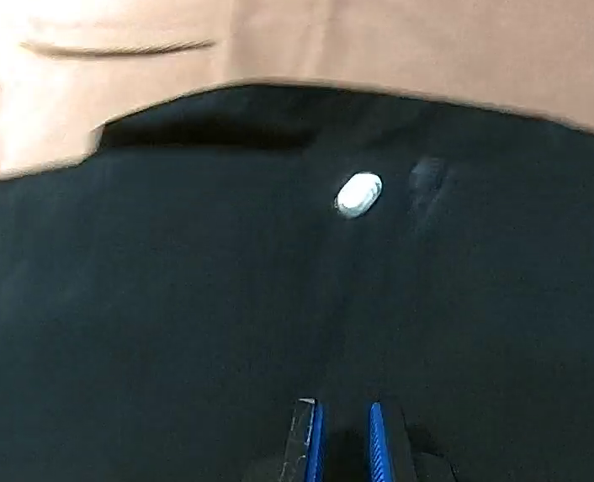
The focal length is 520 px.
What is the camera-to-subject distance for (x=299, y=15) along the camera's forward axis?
245 millimetres

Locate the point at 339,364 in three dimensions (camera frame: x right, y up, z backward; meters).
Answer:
(0.010, -0.029, -0.122)

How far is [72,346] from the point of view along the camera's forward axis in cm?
13.9

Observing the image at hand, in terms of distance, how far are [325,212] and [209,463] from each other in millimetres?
73

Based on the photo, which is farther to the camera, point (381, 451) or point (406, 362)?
point (406, 362)

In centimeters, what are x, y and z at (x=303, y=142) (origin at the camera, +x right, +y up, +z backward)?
(0.2, 3.1, -16.0)

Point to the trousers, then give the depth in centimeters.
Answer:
[421, 343], 12.0 centimeters

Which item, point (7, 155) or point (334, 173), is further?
point (7, 155)

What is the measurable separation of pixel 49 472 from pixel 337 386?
86 mm

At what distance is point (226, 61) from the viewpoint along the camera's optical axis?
24.2 centimetres

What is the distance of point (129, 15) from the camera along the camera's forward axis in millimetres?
298

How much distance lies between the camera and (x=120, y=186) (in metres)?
0.160

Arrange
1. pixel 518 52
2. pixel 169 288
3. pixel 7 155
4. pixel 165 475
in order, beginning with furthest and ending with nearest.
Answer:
pixel 7 155, pixel 518 52, pixel 169 288, pixel 165 475

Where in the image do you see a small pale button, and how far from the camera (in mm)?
(357, 193), 144 mm

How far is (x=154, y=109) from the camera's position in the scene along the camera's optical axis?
17.7cm

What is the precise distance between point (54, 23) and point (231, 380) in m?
0.327

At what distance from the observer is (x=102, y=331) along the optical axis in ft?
0.456

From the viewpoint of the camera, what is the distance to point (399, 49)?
0.215 metres

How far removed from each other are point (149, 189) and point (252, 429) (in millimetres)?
80
